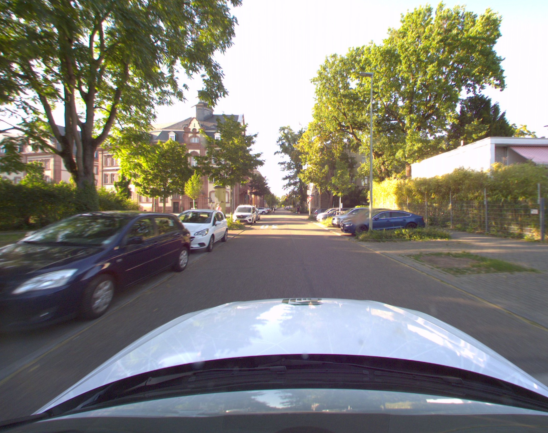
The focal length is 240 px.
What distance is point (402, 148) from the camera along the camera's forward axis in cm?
2455

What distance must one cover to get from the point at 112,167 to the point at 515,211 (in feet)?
232

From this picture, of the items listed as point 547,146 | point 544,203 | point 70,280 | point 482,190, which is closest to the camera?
point 70,280

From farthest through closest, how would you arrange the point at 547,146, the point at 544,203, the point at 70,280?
1. the point at 547,146
2. the point at 544,203
3. the point at 70,280

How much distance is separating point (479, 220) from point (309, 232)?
9397 millimetres

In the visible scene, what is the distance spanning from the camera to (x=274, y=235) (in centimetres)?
1394

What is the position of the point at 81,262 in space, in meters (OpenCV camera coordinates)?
(-2.58, 0.61, 3.64)

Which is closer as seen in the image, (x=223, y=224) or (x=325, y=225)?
(x=223, y=224)

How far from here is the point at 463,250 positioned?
25.0 ft

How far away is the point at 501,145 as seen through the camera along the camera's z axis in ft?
51.0

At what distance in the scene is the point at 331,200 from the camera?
50.3 metres

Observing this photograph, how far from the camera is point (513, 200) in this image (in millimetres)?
9948

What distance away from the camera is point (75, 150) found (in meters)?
15.6

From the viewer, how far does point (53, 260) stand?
3597 millimetres

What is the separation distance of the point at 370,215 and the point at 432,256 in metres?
4.68

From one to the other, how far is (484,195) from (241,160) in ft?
51.8

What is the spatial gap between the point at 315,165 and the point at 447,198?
1847 centimetres

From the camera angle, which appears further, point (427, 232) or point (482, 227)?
point (482, 227)

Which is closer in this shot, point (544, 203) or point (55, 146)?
point (544, 203)

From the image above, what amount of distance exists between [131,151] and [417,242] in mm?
22132

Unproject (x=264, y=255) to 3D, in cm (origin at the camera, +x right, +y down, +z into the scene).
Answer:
(-27, 125, 822)

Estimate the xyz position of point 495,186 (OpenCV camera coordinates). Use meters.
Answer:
(10.95, -1.43, 10.99)

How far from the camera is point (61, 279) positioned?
11.0ft
